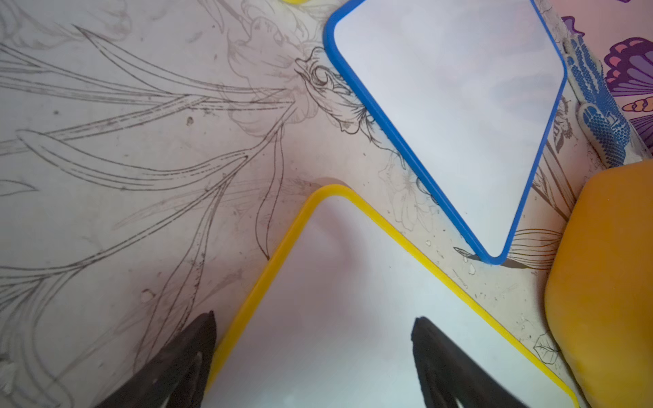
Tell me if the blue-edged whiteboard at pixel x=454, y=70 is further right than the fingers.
yep

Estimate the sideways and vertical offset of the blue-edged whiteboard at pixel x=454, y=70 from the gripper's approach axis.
right by 113 mm and up by 92 mm

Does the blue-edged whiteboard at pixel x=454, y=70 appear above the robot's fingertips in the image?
yep

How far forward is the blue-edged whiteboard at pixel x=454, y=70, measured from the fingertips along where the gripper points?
about 148 mm

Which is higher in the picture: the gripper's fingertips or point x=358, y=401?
the gripper's fingertips

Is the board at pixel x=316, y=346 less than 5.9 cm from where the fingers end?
yep

